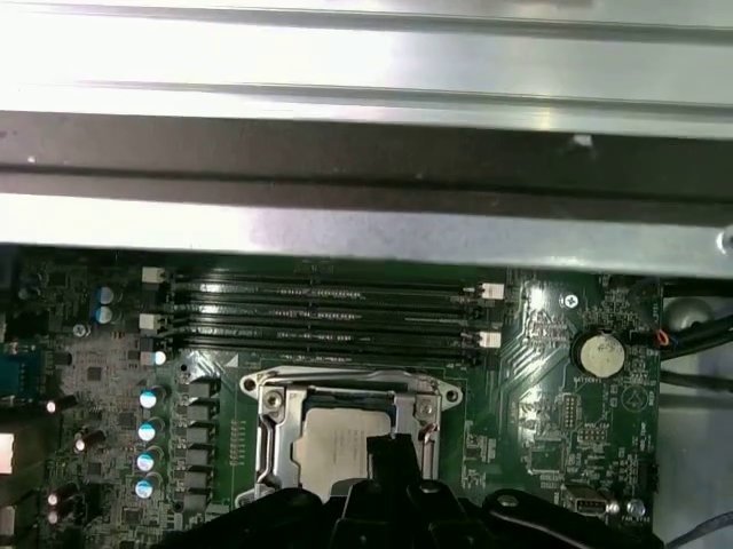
- Camera distance of point column 196, row 411 in inches?
- 8.1 in
- Distance of point column 298, row 320 relative to point column 533, row 350 in inches?
- 4.3 in
- How much distance lies between point column 695, row 451 and point column 379, row 301, point to point in inches?
- 6.9 in
